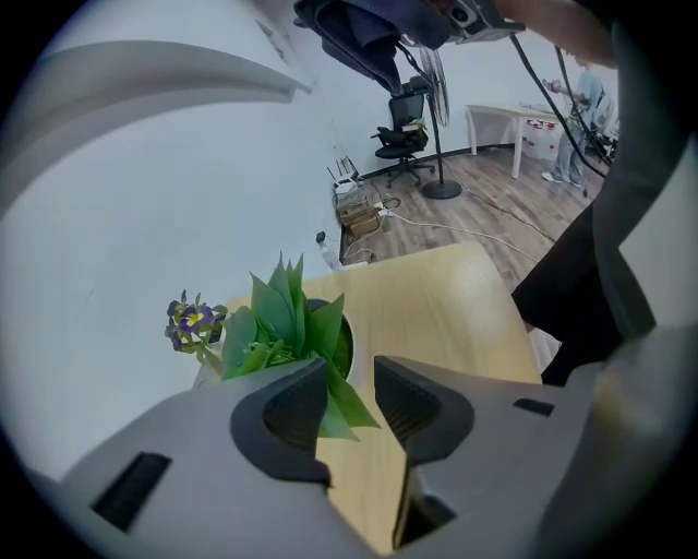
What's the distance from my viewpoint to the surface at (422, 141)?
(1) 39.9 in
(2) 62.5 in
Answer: (2)
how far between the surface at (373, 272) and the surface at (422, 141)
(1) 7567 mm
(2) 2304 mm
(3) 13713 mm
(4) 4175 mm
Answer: (2)
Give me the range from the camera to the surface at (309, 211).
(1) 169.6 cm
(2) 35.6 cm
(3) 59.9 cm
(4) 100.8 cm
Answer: (4)
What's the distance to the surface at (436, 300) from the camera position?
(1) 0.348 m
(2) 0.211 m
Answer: (2)
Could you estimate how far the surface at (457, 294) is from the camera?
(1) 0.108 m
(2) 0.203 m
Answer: (2)
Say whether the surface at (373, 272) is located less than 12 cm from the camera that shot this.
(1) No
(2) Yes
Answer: (1)
